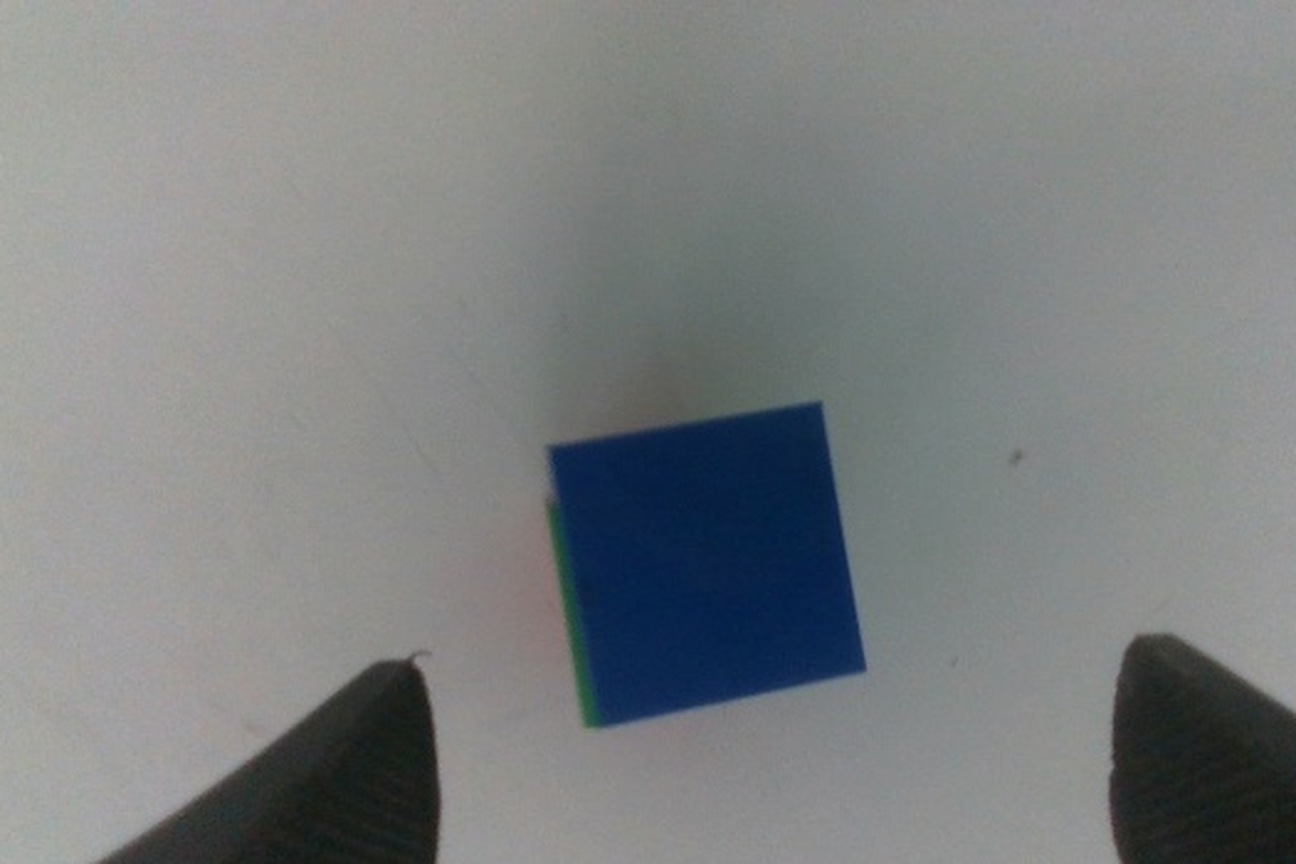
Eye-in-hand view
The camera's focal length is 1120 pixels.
Input: The blue cube: how wide?
Output: approx. 46 millimetres
